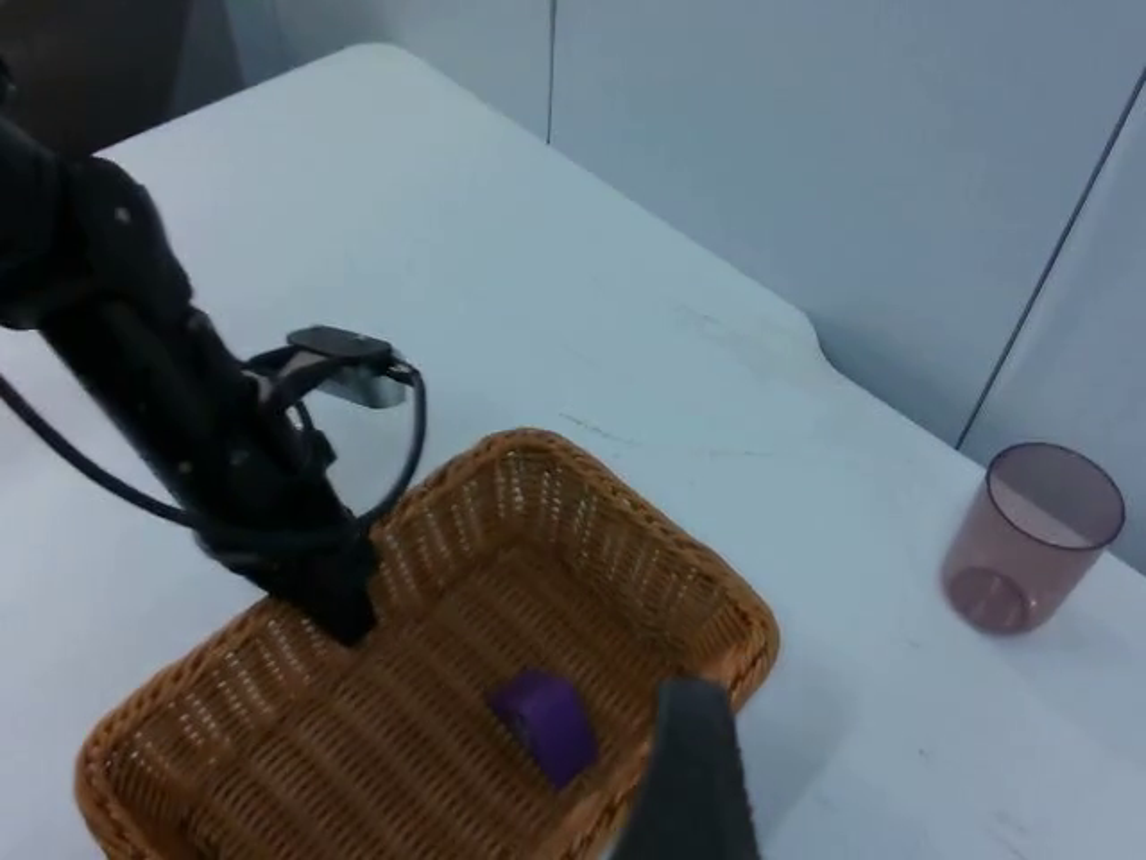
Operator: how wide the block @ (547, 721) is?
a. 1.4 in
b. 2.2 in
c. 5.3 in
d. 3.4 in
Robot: a
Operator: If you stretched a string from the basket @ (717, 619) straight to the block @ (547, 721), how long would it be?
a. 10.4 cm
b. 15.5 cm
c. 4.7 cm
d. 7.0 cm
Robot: a
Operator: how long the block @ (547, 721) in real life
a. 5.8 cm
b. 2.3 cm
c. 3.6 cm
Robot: a
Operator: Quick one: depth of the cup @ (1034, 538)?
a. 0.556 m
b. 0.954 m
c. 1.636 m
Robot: a
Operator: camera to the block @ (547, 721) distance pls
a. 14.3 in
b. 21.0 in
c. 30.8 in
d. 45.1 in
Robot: b
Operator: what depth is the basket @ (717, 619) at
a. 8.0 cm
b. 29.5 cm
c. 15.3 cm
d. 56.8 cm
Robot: d
